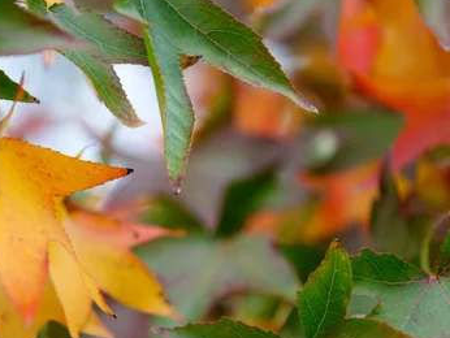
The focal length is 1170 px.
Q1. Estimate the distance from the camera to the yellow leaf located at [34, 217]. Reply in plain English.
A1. The camera is 465 mm from the yellow leaf located at [34, 217].

